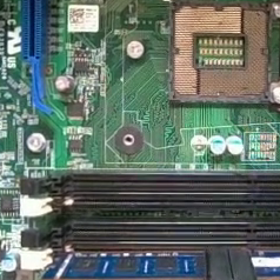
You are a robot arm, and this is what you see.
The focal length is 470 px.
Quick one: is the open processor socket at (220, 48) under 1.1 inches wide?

Nope.

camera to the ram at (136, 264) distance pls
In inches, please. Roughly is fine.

7 inches.

